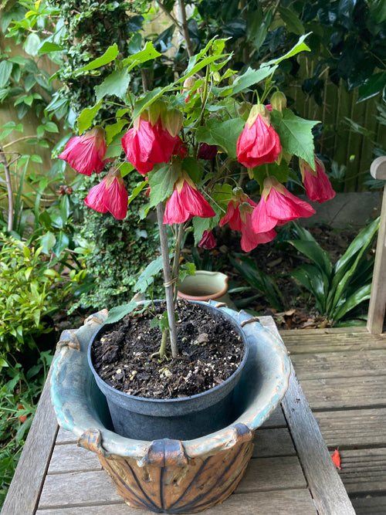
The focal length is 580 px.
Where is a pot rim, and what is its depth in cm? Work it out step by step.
Pixel: (184, 398)
Opposite edges: (95, 378), (248, 352)
Apparent size = √((248 − 95)² + (378 − 352)²) = 155 px
Physical size ≈ 18.7 cm
Depth = focal length × physical size / apparent size = 580 × 18.7 / 155 = 70.0 cm
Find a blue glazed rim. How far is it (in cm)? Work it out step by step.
Pixel: (90, 417)
Opposite edges: (51, 396), (287, 382)
Apparent size = √((287 − 51)² + (396 − 382)²) = 236 px
Physical size ≈ 30.0 cm
Depth = focal length × physical size / apparent size = 580 × 30.0 / 236 = 73.7 cm
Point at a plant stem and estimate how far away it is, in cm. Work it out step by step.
Pixel: (167, 278)
Opposite edges: (160, 202), (175, 357)
Apparent size = √((175 − 160)² + (357 − 202)²) = 156 px
Physical size ≈ 19.2 cm
Depth = focal length × physical size / apparent size = 580 × 19.2 / 156 = 71.4 cm
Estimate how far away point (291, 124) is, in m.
0.57
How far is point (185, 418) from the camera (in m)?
0.72
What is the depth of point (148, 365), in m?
0.75
